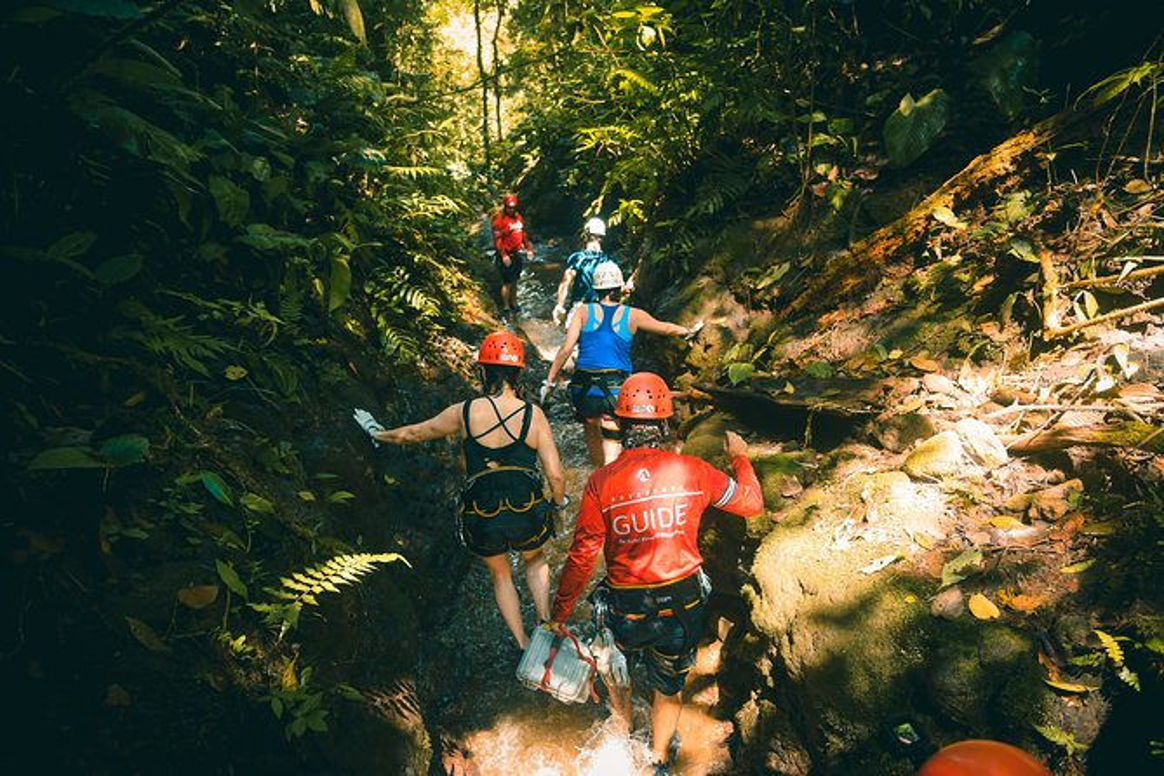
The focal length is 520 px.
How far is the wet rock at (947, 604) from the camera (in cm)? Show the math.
Edge pixels: (930, 602), (964, 602)
Actual size ≈ 21.2 cm
Size in pixels = 964 - 930 = 34 px
Distance = focal length * actual size / size in pixels = 520 * 21.2 / 34 = 324.2 cm
